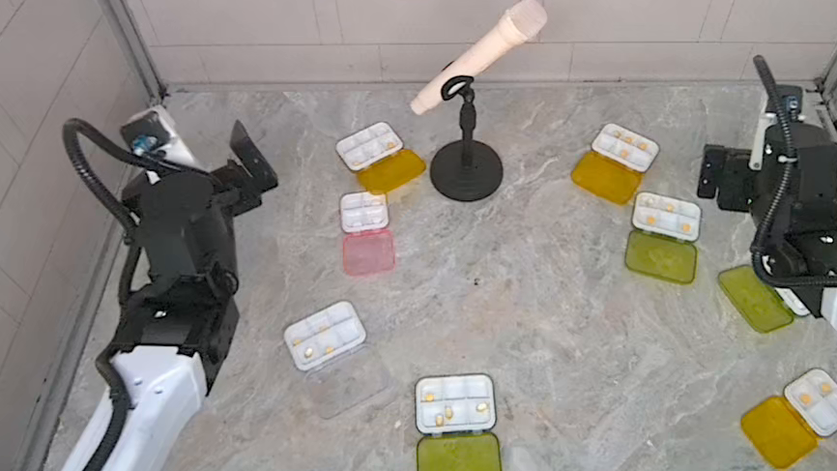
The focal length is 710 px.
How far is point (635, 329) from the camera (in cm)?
94.7
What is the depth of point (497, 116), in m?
1.19
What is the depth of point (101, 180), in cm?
53.0
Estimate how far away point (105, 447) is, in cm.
46.9
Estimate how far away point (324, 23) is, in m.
1.17
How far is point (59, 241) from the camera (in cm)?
97.0
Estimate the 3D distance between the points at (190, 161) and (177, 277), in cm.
12.6
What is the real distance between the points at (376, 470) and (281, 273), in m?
0.30
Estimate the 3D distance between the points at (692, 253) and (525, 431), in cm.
35.2
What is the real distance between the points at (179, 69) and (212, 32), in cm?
10.4
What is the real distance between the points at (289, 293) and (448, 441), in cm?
29.5
